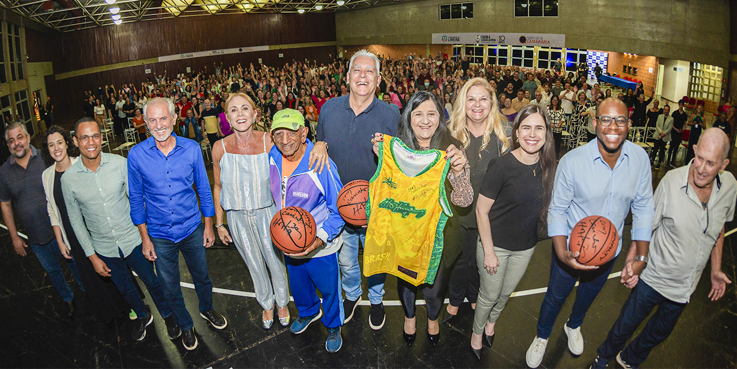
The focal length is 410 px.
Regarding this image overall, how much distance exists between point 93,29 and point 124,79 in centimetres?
347

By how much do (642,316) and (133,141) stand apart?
14985 millimetres

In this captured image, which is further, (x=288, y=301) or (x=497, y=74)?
(x=497, y=74)

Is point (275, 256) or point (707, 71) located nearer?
point (275, 256)

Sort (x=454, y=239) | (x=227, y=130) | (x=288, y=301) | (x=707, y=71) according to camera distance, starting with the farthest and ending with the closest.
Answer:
(x=707, y=71) → (x=227, y=130) → (x=288, y=301) → (x=454, y=239)

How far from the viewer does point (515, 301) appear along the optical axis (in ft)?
14.4

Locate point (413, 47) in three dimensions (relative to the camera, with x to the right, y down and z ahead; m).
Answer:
(3.60, -10.89, 32.88)

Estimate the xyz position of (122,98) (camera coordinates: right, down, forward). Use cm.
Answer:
(-976, -342, 1641)

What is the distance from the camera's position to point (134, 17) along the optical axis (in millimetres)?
26891

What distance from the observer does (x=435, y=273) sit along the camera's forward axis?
3164 millimetres

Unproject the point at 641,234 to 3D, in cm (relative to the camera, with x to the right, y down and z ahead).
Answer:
(194, 36, 293)

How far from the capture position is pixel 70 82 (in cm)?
2562

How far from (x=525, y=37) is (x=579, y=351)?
23.2m

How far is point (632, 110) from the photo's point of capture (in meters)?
11.2

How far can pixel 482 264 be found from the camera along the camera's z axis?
3.29 m

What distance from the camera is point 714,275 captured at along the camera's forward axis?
296cm

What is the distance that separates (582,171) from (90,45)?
31585mm

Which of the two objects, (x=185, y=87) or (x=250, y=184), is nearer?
(x=250, y=184)

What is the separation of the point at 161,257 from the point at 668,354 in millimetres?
4482

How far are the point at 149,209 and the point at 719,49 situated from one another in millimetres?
16983

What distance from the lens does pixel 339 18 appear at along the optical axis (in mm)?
35969

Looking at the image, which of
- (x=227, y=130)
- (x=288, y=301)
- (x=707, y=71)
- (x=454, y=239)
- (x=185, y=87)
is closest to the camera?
(x=454, y=239)

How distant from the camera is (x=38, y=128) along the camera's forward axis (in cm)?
1905
